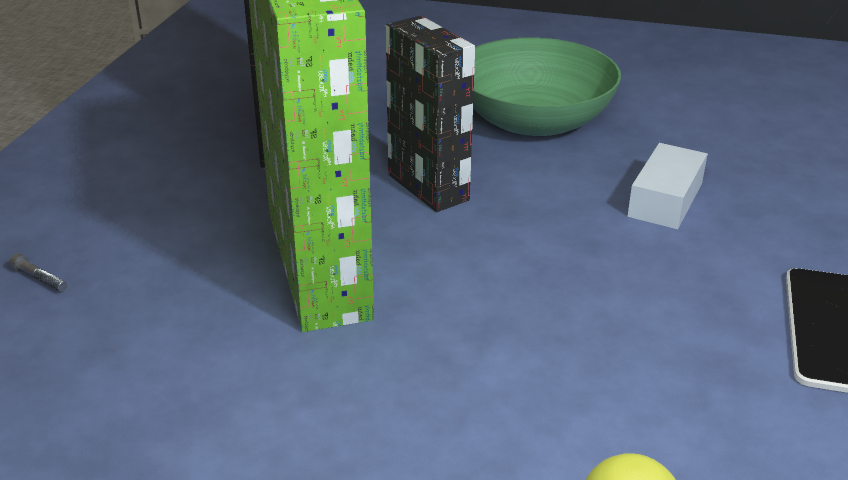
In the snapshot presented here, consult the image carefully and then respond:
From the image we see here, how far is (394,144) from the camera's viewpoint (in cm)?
103.8

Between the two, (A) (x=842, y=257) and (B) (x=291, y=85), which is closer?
(B) (x=291, y=85)

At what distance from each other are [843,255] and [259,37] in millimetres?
578

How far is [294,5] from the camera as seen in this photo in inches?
28.19

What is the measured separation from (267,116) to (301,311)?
0.173 metres

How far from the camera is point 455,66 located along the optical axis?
93.2cm

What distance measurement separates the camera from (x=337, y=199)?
31.05 inches

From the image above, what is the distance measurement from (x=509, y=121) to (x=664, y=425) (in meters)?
0.441

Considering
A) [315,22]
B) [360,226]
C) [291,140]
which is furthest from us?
[360,226]

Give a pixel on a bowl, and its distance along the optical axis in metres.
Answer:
(541,84), 1.225 metres

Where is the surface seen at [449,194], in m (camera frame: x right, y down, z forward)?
(0.026, -0.046, 1.008)

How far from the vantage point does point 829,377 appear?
0.796 metres

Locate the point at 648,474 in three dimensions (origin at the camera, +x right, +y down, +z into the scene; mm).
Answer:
(142, 148, 634)

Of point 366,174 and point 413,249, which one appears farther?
point 413,249

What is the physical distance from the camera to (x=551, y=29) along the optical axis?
1.410 meters

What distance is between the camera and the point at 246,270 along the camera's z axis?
3.040ft

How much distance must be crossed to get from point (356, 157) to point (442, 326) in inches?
6.96

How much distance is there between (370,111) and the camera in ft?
3.925
